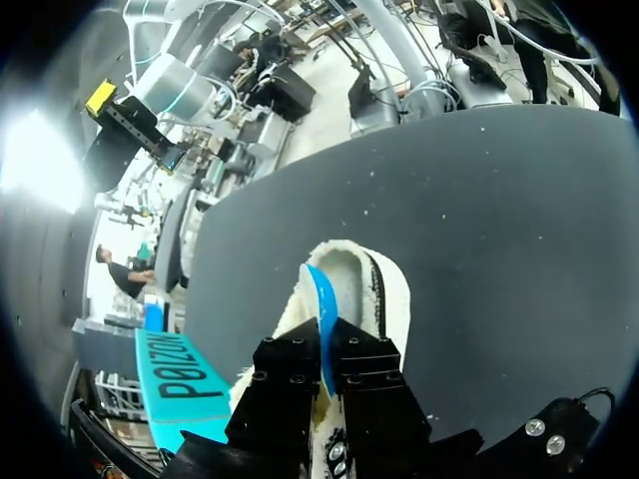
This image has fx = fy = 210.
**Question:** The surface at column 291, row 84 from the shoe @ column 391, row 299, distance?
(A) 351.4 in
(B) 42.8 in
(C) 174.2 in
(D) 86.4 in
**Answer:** D

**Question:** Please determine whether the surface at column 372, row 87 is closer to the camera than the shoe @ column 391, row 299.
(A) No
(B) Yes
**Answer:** A

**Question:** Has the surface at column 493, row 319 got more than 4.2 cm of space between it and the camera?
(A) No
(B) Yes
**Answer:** B

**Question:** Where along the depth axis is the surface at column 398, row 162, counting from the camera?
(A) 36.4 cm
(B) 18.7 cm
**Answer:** B

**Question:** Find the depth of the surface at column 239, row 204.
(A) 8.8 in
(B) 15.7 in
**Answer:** B

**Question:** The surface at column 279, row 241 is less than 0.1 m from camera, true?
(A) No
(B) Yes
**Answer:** A

